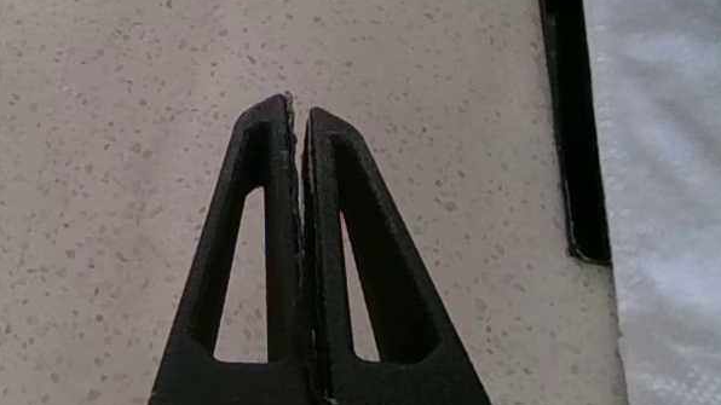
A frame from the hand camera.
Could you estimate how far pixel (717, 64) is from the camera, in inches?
Around 15.3 inches.

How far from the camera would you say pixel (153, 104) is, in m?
That's 0.335 meters.

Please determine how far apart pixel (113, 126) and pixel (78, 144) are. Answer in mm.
My estimate is 17 millimeters.

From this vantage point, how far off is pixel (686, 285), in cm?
Maybe 34.1 centimeters.

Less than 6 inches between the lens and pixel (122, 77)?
no

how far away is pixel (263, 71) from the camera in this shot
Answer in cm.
35.4 centimeters, roughly.

